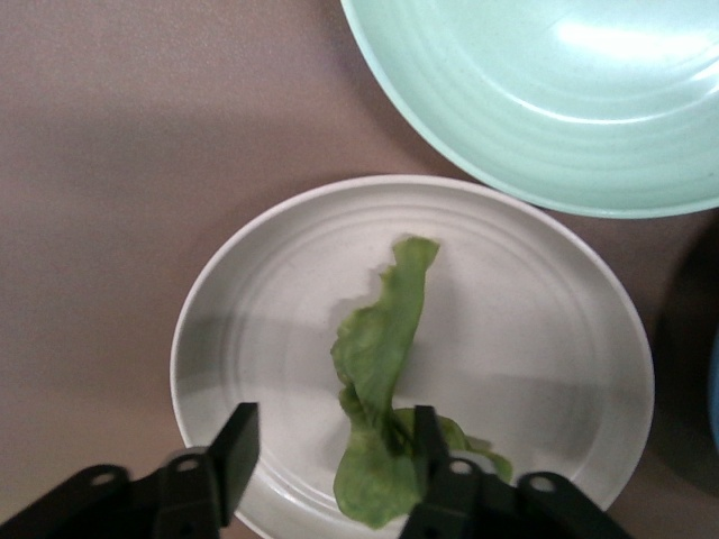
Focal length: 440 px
(1) Is the lettuce at (x=382, y=372) less than 0.099 metres from the camera?
Solution: No.
(2) What depth would a depth sensor at the camera report for point (x=70, y=62)? In m, please.
Solution: Roughly 0.17 metres.
(3) Is point (x=210, y=384) more distant from the camera than 0.1 metres?
Solution: Yes.
